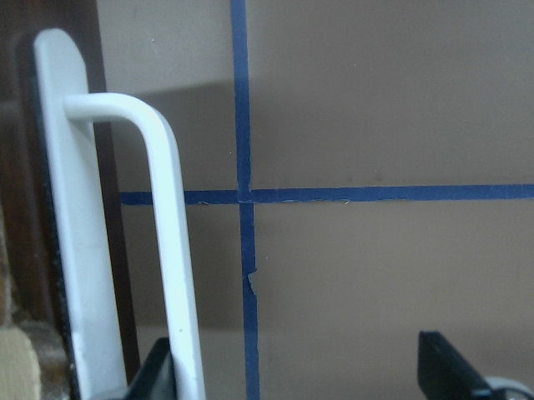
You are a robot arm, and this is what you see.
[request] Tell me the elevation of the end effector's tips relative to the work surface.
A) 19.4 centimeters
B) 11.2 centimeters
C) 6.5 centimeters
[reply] B)
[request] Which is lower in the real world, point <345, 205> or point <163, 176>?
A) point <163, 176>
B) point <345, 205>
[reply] B)
